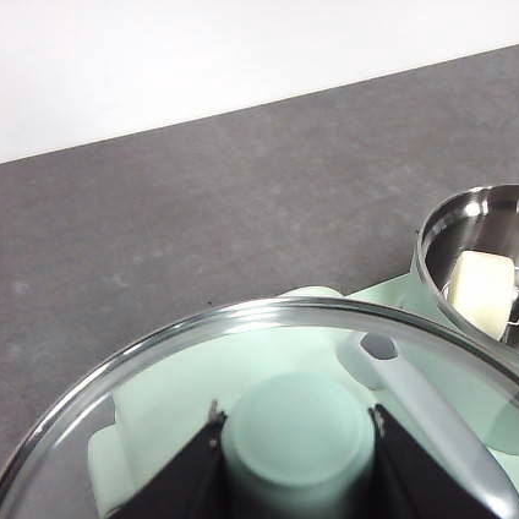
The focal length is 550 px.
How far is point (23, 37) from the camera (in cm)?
54.5
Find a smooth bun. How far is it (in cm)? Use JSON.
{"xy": [479, 294], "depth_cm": 34.9}
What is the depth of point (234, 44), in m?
0.652
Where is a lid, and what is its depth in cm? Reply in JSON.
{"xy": [142, 404], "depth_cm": 17.1}
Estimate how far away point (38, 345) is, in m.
0.450
